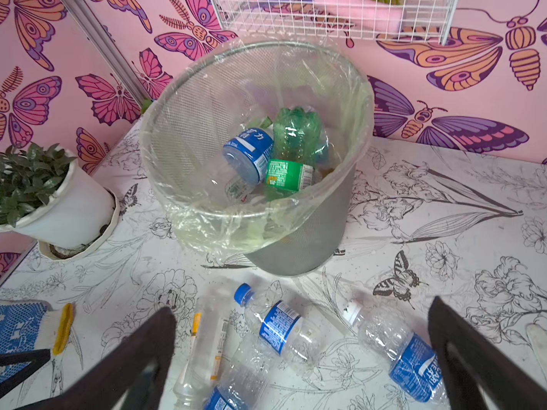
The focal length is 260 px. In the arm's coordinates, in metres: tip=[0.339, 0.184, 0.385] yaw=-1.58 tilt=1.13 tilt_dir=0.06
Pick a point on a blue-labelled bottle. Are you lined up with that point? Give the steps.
Blue-labelled bottle: pixel (248, 151)
Going straight down, the gripper lands at: (337, 373)
Offset right in the image ~ -0.085 m
Offset up in the image ~ 0.198 m
Image right, in the arm's axes = (cos(yaw), sin(yaw)) = (cos(-1.58), sin(-1.58)) = (-0.009, -1.000)
Image up, in the arm's axes = (-sin(yaw), cos(yaw)) = (1.000, -0.009)
Move = offset right * image right + offset up * image up = -0.085 * (-0.009, -1.000) + 0.198 * (1.000, -0.009) = (0.199, 0.083) m
New position = tip + move = (0.339, 0.184) + (0.199, 0.083) = (0.538, 0.267) m
Length of the move = sqrt(0.199**2 + 0.083**2) = 0.216 m
Lined up (within 0.02 m)? 0.216 >= 0.02, so no
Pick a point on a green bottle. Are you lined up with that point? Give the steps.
Green bottle: pixel (295, 140)
Going straight down, the gripper lands at: (337, 373)
Offset right in the image ~ -0.026 m
Offset up in the image ~ 0.204 m
Image right, in the arm's axes = (cos(yaw), sin(yaw)) = (cos(-1.58), sin(-1.58)) = (-0.009, -1.000)
Image up, in the arm's axes = (-sin(yaw), cos(yaw)) = (1.000, -0.009)
Move = offset right * image right + offset up * image up = -0.026 * (-0.009, -1.000) + 0.204 * (1.000, -0.009) = (0.204, 0.024) m
New position = tip + move = (0.339, 0.184) + (0.204, 0.024) = (0.543, 0.208) m
Length of the move = sqrt(0.204**2 + 0.024**2) = 0.205 m
Lined up (within 0.02 m)? 0.205 >= 0.02, so no
